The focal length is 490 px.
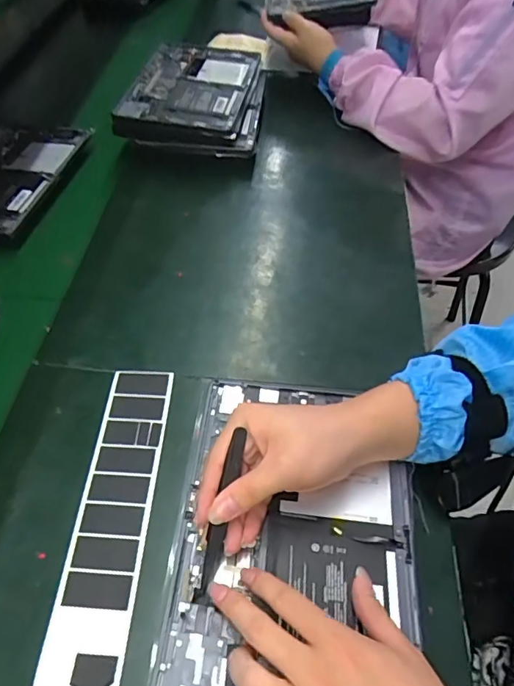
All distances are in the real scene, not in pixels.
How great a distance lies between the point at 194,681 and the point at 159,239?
0.460 metres

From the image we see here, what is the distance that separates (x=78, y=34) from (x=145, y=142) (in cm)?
70.6

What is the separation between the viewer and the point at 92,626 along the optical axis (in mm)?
326

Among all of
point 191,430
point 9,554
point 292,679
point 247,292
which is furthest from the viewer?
point 247,292

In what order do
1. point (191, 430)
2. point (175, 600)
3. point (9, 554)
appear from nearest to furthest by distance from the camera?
point (175, 600), point (9, 554), point (191, 430)

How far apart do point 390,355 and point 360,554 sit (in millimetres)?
212

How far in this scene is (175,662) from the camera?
29.3 centimetres

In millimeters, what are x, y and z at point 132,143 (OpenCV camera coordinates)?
(-170, -268, 675)

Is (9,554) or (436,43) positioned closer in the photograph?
(9,554)

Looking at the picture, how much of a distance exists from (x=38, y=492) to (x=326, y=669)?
0.850 feet

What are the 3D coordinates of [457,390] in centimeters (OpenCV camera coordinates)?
(14.2, 3.5, 35.7)

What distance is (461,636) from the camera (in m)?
0.336

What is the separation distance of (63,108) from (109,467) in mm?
1299

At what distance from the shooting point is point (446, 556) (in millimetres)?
368

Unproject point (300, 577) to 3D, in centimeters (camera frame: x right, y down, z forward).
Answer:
(3.0, 16.4, 33.1)

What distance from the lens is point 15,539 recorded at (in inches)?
14.08

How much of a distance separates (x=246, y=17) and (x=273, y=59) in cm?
16.5

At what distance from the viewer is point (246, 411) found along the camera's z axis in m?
0.341

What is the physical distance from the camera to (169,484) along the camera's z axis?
392 mm

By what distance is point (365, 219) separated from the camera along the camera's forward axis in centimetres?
64.2

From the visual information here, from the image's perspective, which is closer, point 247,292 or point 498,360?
point 498,360

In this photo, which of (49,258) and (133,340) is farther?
(49,258)

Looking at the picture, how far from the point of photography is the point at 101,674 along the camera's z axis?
30.7 centimetres
